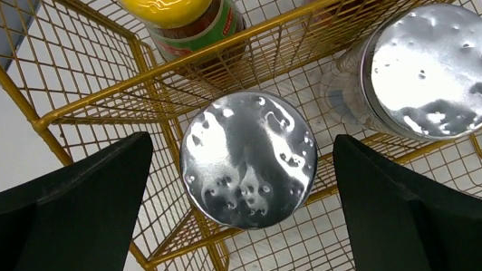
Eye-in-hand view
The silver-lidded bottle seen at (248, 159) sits 1.1 centimeters from the gripper's fingertips.
